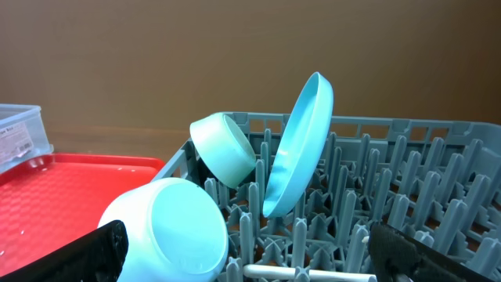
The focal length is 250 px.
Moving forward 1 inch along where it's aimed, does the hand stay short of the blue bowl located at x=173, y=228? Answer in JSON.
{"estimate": true}
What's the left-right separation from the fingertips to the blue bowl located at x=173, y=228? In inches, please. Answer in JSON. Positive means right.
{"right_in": -2.4}
